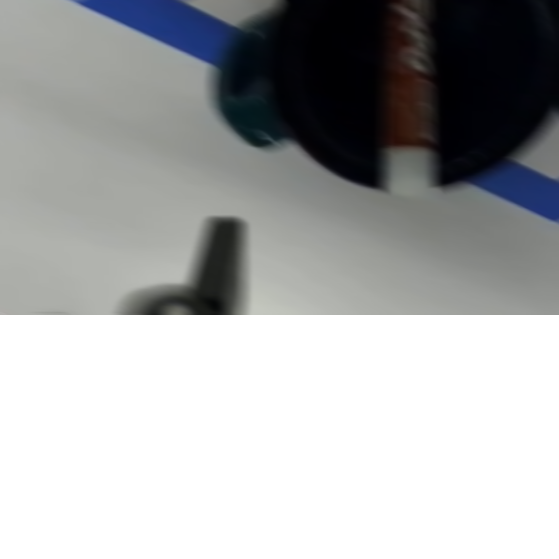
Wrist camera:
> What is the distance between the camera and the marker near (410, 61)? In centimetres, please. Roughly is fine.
25 centimetres
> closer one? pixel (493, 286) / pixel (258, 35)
pixel (258, 35)
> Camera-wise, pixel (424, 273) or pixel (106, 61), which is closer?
pixel (106, 61)
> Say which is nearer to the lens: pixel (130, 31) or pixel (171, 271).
pixel (130, 31)
